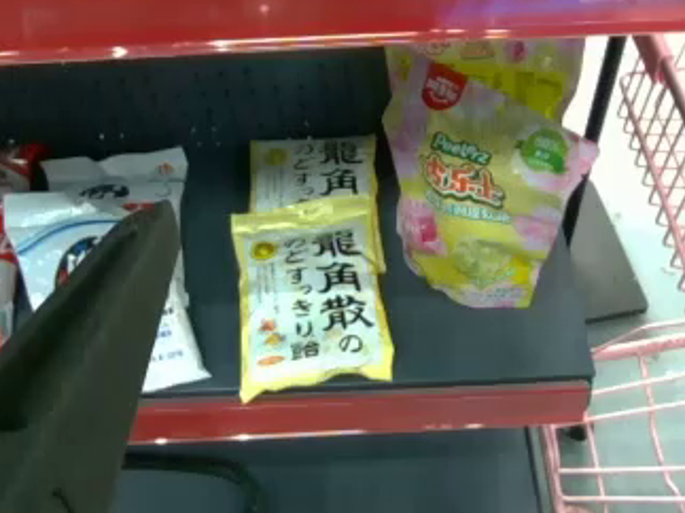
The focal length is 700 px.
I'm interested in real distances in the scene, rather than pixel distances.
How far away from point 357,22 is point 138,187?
48.9cm

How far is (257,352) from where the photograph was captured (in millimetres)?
584

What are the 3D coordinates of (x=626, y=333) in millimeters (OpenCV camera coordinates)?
(472, 129, 1124)

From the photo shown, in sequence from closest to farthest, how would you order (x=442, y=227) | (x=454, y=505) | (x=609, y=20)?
(x=609, y=20)
(x=442, y=227)
(x=454, y=505)

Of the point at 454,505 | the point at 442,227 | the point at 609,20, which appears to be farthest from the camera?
the point at 454,505

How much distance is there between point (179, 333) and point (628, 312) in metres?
0.839

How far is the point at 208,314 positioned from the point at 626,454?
0.683 m

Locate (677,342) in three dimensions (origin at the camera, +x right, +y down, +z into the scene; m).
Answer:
(0.528, 0.136, 1.060)

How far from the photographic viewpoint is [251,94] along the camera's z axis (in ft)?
2.269

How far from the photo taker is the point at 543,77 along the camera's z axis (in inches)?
23.06

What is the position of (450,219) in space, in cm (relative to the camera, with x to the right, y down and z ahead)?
(8.9, -3.0, 56.1)

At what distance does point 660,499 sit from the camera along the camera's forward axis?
0.885m

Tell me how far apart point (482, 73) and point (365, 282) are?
208mm

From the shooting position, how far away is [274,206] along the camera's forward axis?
677mm

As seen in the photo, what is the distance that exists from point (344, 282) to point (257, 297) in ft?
0.251

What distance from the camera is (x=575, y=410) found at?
0.585 meters

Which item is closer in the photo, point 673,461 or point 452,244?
point 452,244

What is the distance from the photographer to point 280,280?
0.618 m

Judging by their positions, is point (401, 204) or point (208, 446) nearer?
point (401, 204)

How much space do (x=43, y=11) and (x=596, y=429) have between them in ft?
3.138

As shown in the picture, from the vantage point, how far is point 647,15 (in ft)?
0.827

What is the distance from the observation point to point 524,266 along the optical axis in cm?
57.2

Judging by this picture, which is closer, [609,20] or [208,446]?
[609,20]
